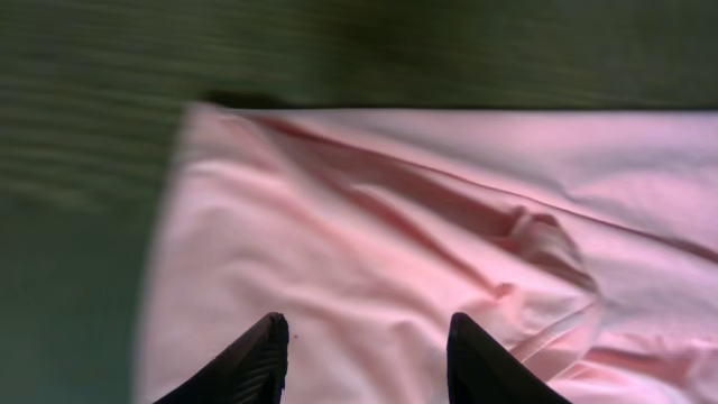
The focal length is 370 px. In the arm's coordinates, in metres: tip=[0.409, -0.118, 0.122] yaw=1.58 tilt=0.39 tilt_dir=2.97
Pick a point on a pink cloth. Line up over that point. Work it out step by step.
Pink cloth: pixel (367, 220)
Where the gripper would land: (345, 241)
Gap right in the image ~ 0.013 m
Gap up in the image ~ 0.013 m
Image right, in the arm's axes = (cos(yaw), sin(yaw)) = (cos(1.58), sin(1.58)) = (-0.009, 1.000)
Image up, in the arm's axes = (-sin(yaw), cos(yaw)) = (-1.000, -0.009)
Move = gap right * image right + gap up * image up = 0.013 * (-0.009, 1.000) + 0.013 * (-1.000, -0.009) = (-0.013, 0.013) m
New position = tip + move = (0.409, -0.118) + (-0.013, 0.013) = (0.396, -0.105) m
Length of the move = sqrt((-0.013)**2 + 0.013**2) = 0.018 m
Already lined up (within 0.02 m)? 0.018 < 0.02, so yes
